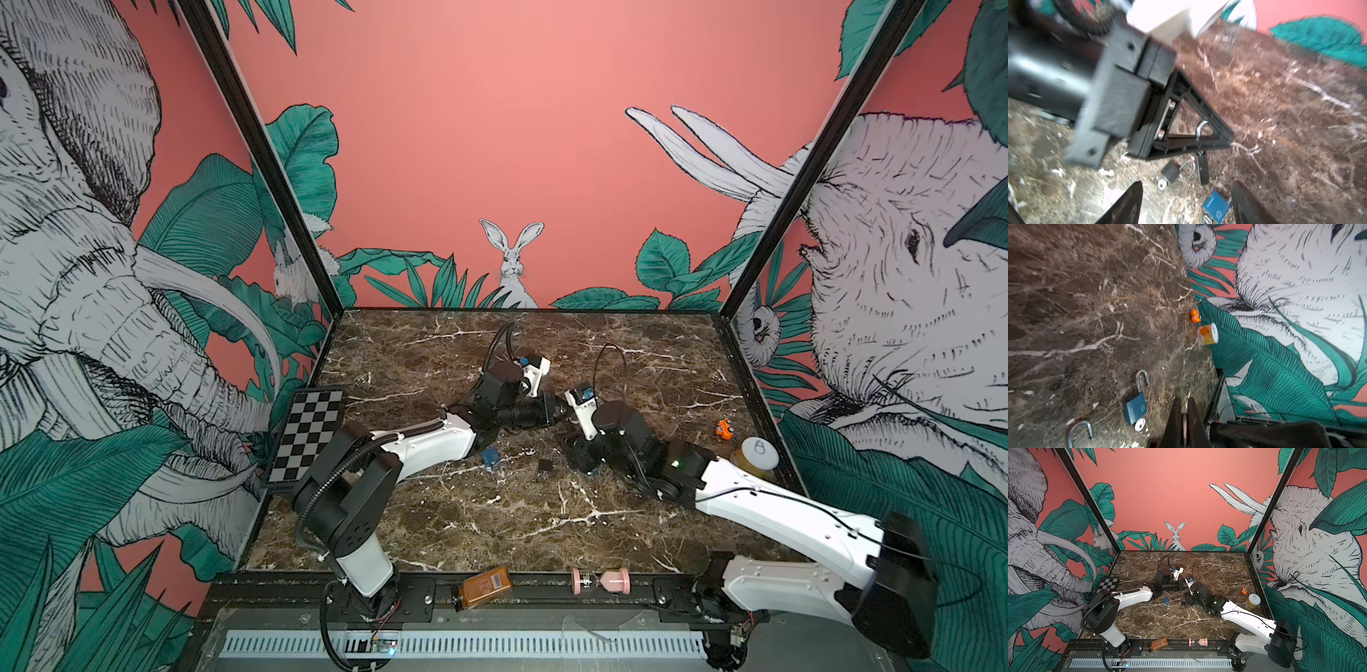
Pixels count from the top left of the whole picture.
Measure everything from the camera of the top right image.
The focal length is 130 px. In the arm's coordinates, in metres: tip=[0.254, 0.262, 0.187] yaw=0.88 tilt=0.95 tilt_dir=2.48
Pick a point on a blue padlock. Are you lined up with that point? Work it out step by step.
Blue padlock: pixel (1216, 206)
Spot straight below the gripper: (1188, 187)
Gap right in the picture ≈ 0.051 m
Gap up in the picture ≈ -0.028 m
Picture right, in the arm's axes = (cos(yaw), sin(yaw)) = (cos(0.88), sin(0.88)) = (0.637, 0.771)
Picture up, in the arm's axes = (-sin(yaw), cos(yaw)) = (-0.771, 0.637)
Move = gap right × picture right + gap up × picture up = 0.051 × (0.637, 0.771) + (-0.028) × (-0.771, 0.637) = (0.054, 0.021) m
Target = tip + move = (0.254, 0.262) + (0.054, 0.021) = (0.308, 0.283) m
Length of the move = √(0.054² + 0.021²) = 0.058 m
Lined up (within 0.02 m)? 0.058 ≥ 0.02, so no
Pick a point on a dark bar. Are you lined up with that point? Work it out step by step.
Dark bar: pixel (1203, 170)
Spot straight below the gripper: (1188, 187)
Gap right in the picture ≈ 0.017 m
Gap up in the picture ≈ 0.014 m
Picture right, in the arm's axes = (cos(yaw), sin(yaw)) = (cos(0.88), sin(0.88)) = (0.637, 0.771)
Picture up, in the arm's axes = (-sin(yaw), cos(yaw)) = (-0.771, 0.637)
Move = gap right × picture right + gap up × picture up = 0.017 × (0.637, 0.771) + 0.014 × (-0.771, 0.637) = (0.000, 0.022) m
Target = tip + move = (0.254, 0.262) + (0.000, 0.022) = (0.254, 0.284) m
Length of the move = √(0.000² + 0.022²) = 0.022 m
Lined up (within 0.02 m)? 0.022 ≥ 0.02, so no
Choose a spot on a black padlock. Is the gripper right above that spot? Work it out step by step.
Black padlock: pixel (1171, 172)
Spot straight below the gripper: (1188, 187)
Gap right in the picture ≈ -0.032 m
Gap up in the picture ≈ 0.026 m
Picture right, in the arm's axes = (cos(yaw), sin(yaw)) = (cos(0.88), sin(0.88)) = (0.637, 0.771)
Picture up, in the arm's axes = (-sin(yaw), cos(yaw)) = (-0.771, 0.637)
Move = gap right × picture right + gap up × picture up = -0.032 × (0.637, 0.771) + 0.026 × (-0.771, 0.637) = (-0.040, -0.008) m
Target = tip + move = (0.254, 0.262) + (-0.040, -0.008) = (0.214, 0.254) m
Length of the move = √((-0.040)² + (-0.008)²) = 0.041 m
Lined up (within 0.02 m)? 0.041 ≥ 0.02, so no
